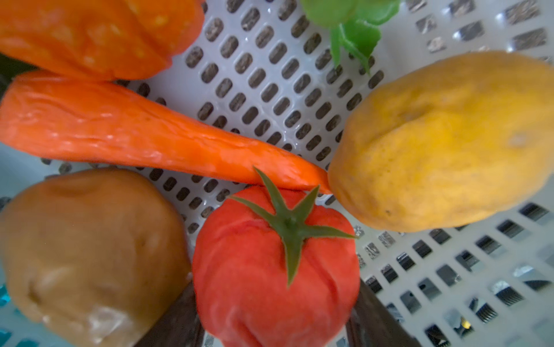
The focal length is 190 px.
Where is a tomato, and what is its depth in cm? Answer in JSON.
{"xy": [270, 270], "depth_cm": 6.5}
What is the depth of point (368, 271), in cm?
11.2
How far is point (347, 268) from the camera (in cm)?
7.3
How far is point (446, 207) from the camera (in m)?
0.07
